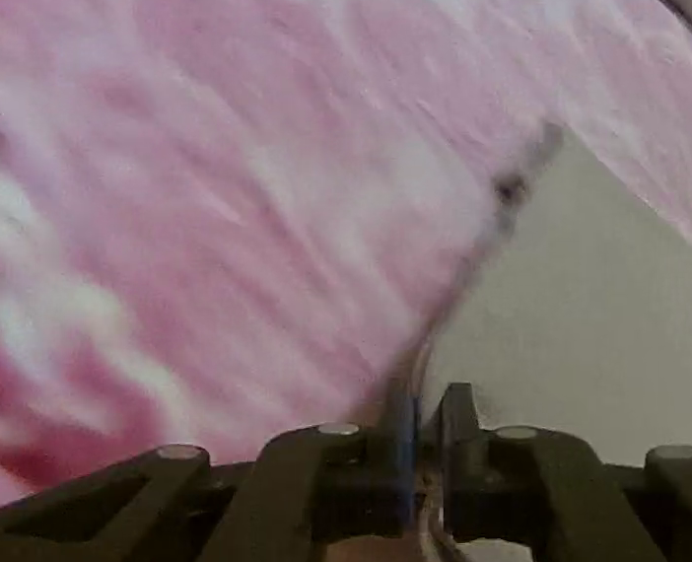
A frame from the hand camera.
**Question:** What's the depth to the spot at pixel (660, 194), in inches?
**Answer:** Approximately 17.5 inches.

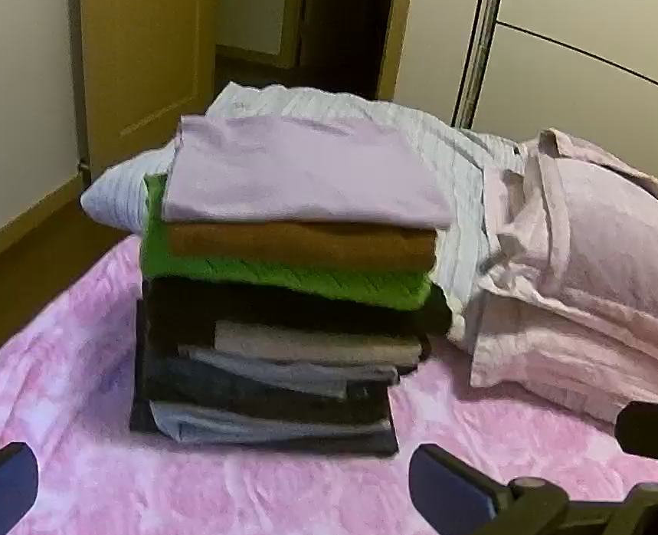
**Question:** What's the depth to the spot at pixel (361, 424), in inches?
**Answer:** Approximately 25.6 inches.

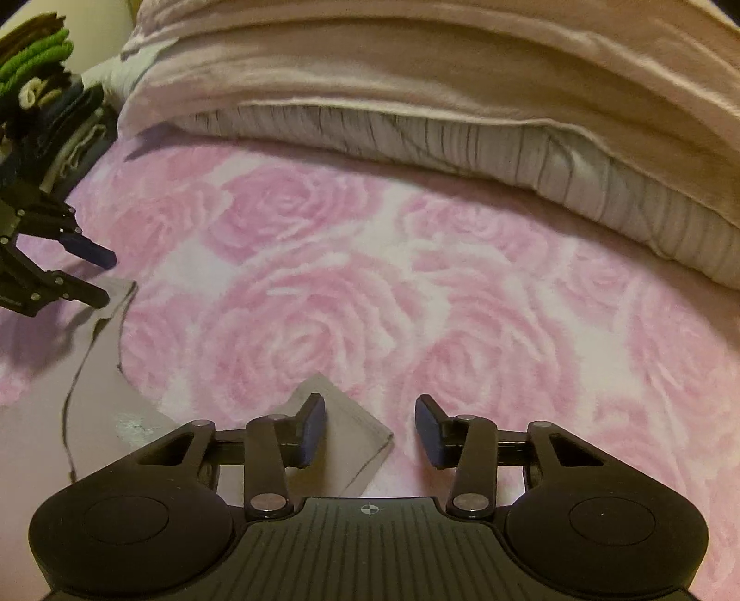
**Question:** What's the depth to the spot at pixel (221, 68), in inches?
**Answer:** Approximately 10.6 inches.

